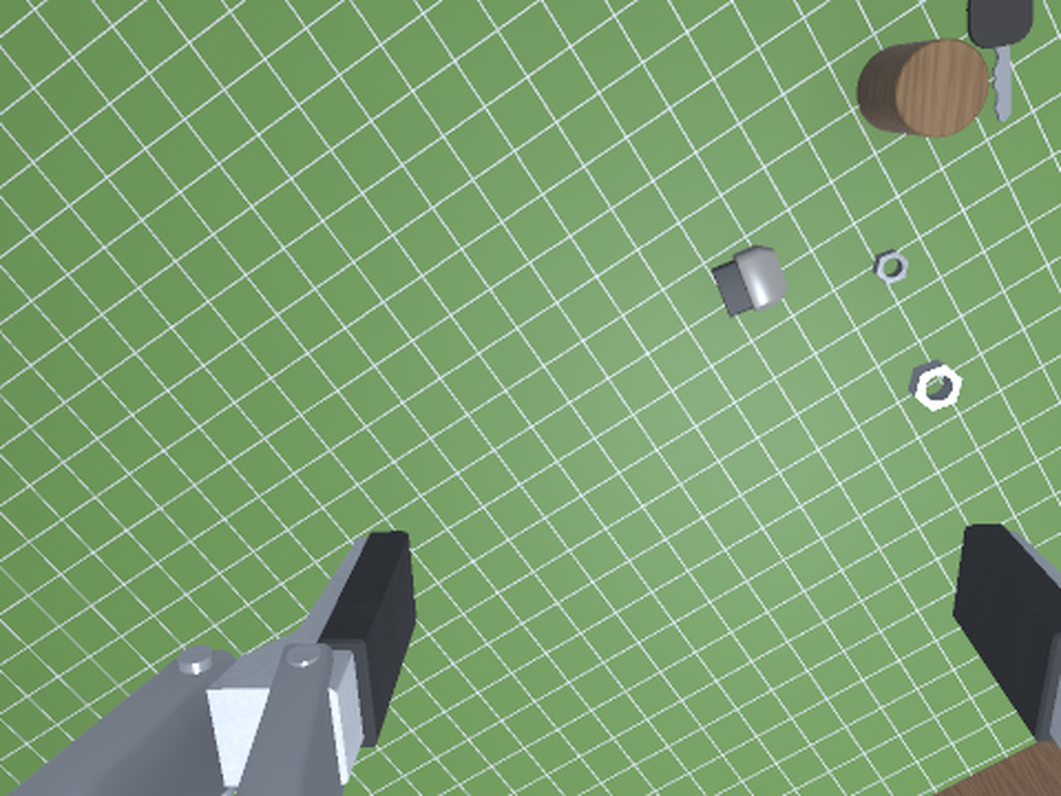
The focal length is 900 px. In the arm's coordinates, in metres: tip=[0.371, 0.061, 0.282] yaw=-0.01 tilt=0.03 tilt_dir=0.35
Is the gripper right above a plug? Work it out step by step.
Plug: pixel (750, 279)
Going straight down, the gripper lands at: (612, 286)
Offset right in the image ≈ 0.060 m
Offset up in the image ≈ 0.005 m
Image right, in the arm's axes = (cos(yaw), sin(yaw)) = (cos(-0.01), sin(-0.01)) = (1.000, -0.010)
Image up, in the arm's axes = (-sin(yaw), cos(yaw)) = (0.010, 1.000)
Move = offset right × image right + offset up × image up = 0.060 × (1.000, -0.010) + 0.005 × (0.010, 1.000) = (0.060, 0.004) m
Goal = tip + move = (0.371, 0.061) + (0.060, 0.004) = (0.431, 0.065) m
Distance to move = √(0.060² + 0.004²) = 0.060 m
Lined up (within 0.02 m)? 0.060 ≥ 0.02, so no
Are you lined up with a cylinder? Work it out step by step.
Cylinder: pixel (922, 87)
Going straight down, the gripper lands at: (612, 286)
Offset right in the image ≈ 0.112 m
Offset up in the image ≈ 0.083 m
Image right, in the arm's axes = (cos(yaw), sin(yaw)) = (cos(-0.01), sin(-0.01)) = (1.000, -0.010)
Image up, in the arm's axes = (-sin(yaw), cos(yaw)) = (0.010, 1.000)
Move = offset right × image right + offset up × image up = 0.112 × (1.000, -0.010) + 0.083 × (0.010, 1.000) = (0.113, 0.082) m
Goal = tip + move = (0.371, 0.061) + (0.113, 0.082) = (0.484, 0.143) m
Distance to move = √(0.113² + 0.082²) = 0.140 m
Lined up (within 0.02 m)? 0.140 ≥ 0.02, so no
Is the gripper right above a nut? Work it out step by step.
Nut: pixel (898, 270)
Going straight down, the gripper lands at: (612, 286)
Offset right in the image ≈ 0.127 m
Offset up in the image ≈ 0.006 m
Image right, in the arm's axes = (cos(yaw), sin(yaw)) = (cos(-0.01), sin(-0.01)) = (1.000, -0.010)
Image up, in the arm's axes = (-sin(yaw), cos(yaw)) = (0.010, 1.000)
Move = offset right × image right + offset up × image up = 0.127 × (1.000, -0.010) + 0.006 × (0.010, 1.000) = (0.127, 0.005) m
Goal = tip + move = (0.371, 0.061) + (0.127, 0.005) = (0.498, 0.066) m
Distance to move = √(0.127² + 0.005²) = 0.127 m
Lined up (within 0.02 m)? 0.127 ≥ 0.02, so no
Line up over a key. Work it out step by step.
Key: pixel (1000, 34)
Going straight down, the gripper lands at: (612, 286)
Offset right in the image ≈ 0.159 m
Offset up in the image ≈ 0.103 m
Image right, in the arm's axes = (cos(yaw), sin(yaw)) = (cos(-0.01), sin(-0.01)) = (1.000, -0.010)
Image up, in the arm's axes = (-sin(yaw), cos(yaw)) = (0.010, 1.000)
Move = offset right × image right + offset up × image up = 0.159 × (1.000, -0.010) + 0.103 × (0.010, 1.000) = (0.160, 0.101) m
Goal = tip + move = (0.371, 0.061) + (0.160, 0.101) = (0.531, 0.162) m
Distance to move = √(0.160² + 0.101²) = 0.189 m
Lined up before the move (within 0.02 m)? 0.189 ≥ 0.02, so no
